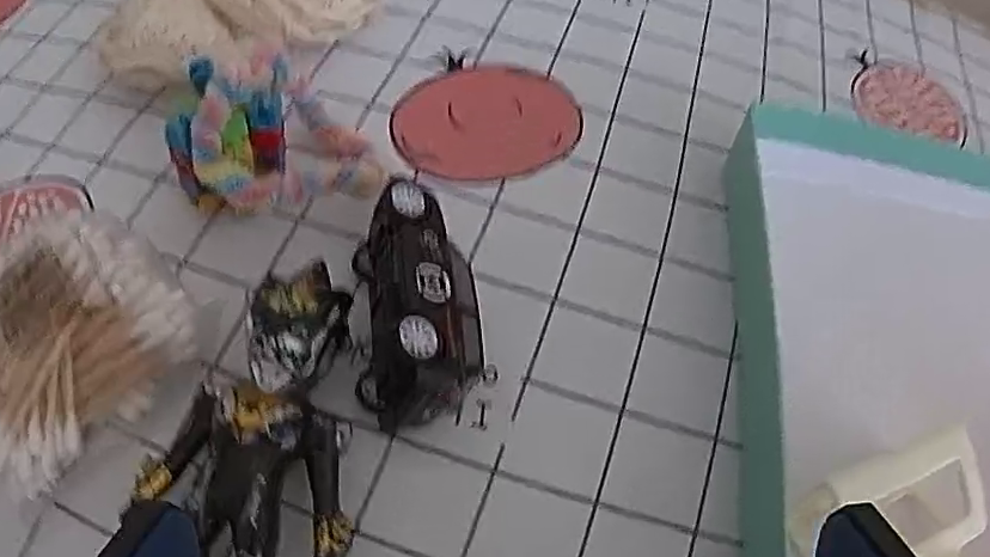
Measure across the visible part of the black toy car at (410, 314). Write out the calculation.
Physical span ~ 6.4 cm
Opposite edges: (386, 187), (431, 420)
Span in the image = sqrt((431 - 386)**2 + (420 - 187)**2) = 237 px
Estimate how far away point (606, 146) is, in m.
0.26
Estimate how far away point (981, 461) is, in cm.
19.8
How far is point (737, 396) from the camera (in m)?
0.21
